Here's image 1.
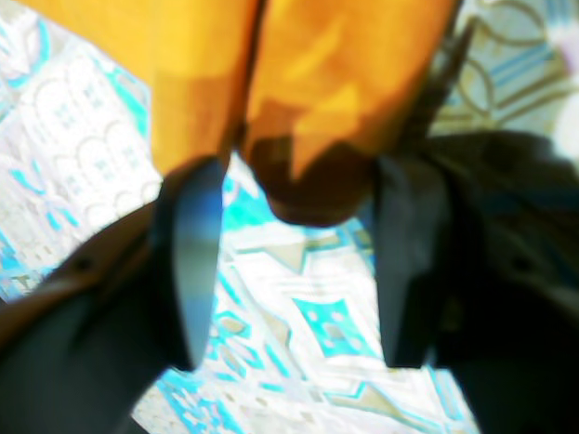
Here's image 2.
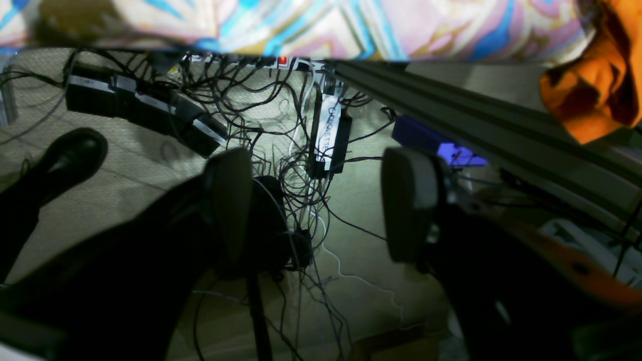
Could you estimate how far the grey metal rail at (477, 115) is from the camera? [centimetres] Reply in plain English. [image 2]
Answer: Roughly 33.5 cm.
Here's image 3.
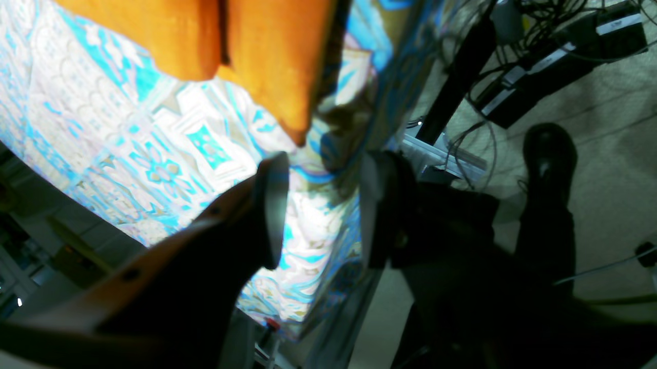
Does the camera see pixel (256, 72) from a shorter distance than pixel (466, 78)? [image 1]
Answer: No.
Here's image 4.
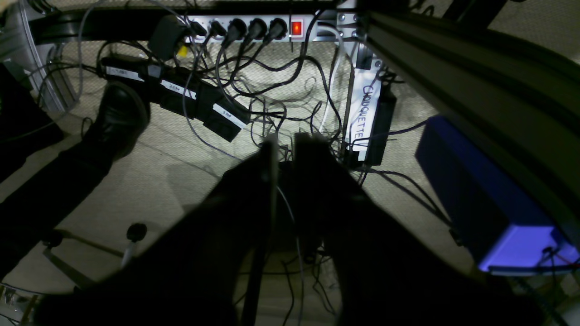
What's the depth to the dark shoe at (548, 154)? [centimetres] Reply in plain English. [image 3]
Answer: Depth: 73.4 cm.
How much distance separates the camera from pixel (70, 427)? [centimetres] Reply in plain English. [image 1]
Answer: Its depth is about 7.5 cm.
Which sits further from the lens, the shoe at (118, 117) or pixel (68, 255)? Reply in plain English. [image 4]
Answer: Pixel (68, 255), I'd say.
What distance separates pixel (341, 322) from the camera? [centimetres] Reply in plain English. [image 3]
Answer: Estimated at 48.8 cm.
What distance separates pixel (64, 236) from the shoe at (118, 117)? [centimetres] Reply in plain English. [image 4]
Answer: It comes to 82.0 cm.
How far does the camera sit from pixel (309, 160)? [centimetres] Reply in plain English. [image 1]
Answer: Pixel (309, 160) sits about 12.6 cm away.
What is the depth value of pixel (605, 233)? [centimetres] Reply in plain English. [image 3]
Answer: 85.3 cm from the camera.
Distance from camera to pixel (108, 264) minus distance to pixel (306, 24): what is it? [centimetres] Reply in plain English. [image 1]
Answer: That's about -2.4 cm.
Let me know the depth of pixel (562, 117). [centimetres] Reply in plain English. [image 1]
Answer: Its depth is about 9.5 cm.
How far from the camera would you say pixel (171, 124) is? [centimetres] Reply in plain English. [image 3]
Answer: Approximately 18.5 cm.
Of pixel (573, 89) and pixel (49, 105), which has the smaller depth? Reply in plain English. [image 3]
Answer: Pixel (49, 105) is closer.
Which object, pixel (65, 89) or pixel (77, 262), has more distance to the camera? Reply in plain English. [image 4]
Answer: Pixel (77, 262), by depth.
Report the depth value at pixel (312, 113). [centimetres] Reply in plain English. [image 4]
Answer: That's 66.7 cm.
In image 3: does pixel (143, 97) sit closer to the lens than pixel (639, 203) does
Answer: Yes.
